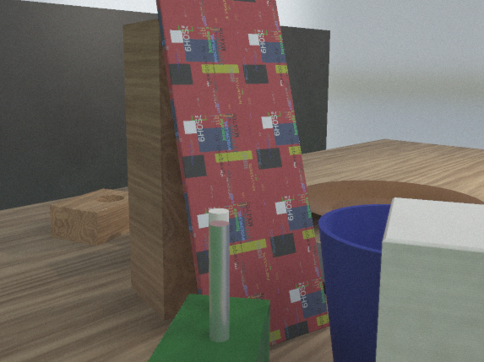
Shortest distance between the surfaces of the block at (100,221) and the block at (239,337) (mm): 244 mm
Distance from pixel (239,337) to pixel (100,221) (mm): 293 mm
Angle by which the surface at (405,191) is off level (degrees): 17 deg
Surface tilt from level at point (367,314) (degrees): 82 deg
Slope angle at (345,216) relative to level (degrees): 82 deg
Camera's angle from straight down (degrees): 78 deg
